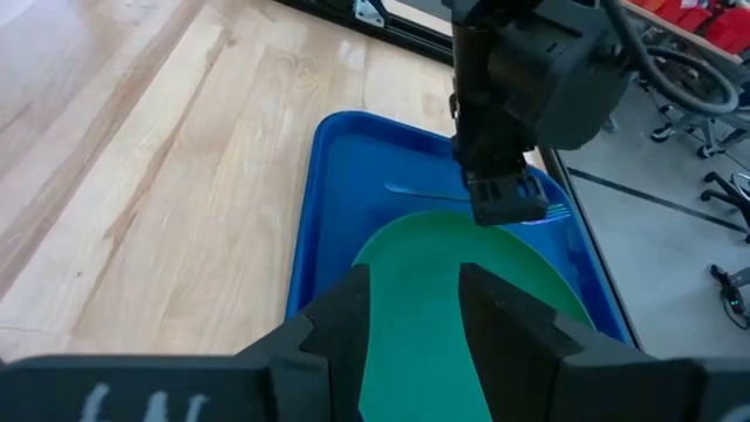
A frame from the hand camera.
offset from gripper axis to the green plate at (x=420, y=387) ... right 1.0 in; down 7.2 in
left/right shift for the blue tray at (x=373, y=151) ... left 0.6 in
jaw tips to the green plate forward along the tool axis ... 5.6 in
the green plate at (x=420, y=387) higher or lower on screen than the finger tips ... lower
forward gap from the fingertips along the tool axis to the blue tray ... 14.2 in
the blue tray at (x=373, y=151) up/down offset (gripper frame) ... down 1.4 in
